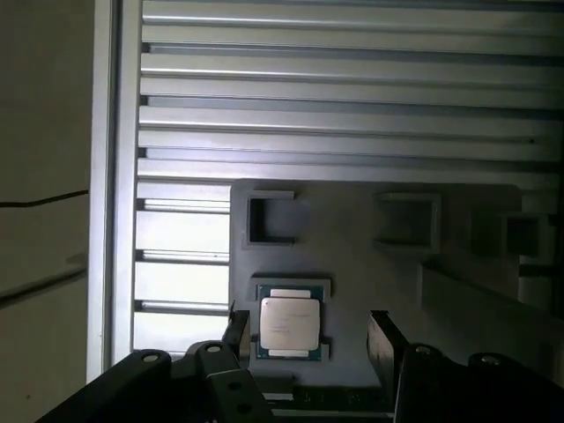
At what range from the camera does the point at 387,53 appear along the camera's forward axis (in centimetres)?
26.0

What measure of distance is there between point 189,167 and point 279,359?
16.1 cm

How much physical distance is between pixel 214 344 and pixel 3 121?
1.35 metres

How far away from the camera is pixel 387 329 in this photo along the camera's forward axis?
0.425 ft

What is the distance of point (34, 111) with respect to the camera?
3.596 ft

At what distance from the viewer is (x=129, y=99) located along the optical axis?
10.41 inches

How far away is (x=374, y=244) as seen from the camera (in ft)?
0.85

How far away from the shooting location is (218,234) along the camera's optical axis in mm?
268

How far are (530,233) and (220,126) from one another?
227mm

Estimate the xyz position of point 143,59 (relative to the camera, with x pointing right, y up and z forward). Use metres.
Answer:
(-0.107, 0.119, 0.264)

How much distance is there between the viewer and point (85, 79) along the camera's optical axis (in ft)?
3.58

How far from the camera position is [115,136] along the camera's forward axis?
27.0cm

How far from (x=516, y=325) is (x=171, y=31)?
287 mm

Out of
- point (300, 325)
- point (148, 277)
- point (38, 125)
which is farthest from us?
point (38, 125)

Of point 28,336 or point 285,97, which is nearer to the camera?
point 285,97

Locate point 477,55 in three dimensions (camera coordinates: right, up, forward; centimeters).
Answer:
(14.6, 12.1, 25.9)

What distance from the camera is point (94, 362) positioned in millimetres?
271

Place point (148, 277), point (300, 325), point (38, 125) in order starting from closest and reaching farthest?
point (300, 325)
point (148, 277)
point (38, 125)

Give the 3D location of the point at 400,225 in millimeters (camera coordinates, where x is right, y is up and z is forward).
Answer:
(87, -7, 258)

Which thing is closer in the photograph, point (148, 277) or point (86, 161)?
point (148, 277)

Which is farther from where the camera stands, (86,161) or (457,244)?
(86,161)

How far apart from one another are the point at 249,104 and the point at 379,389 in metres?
0.24

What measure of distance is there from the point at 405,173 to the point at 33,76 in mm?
1280
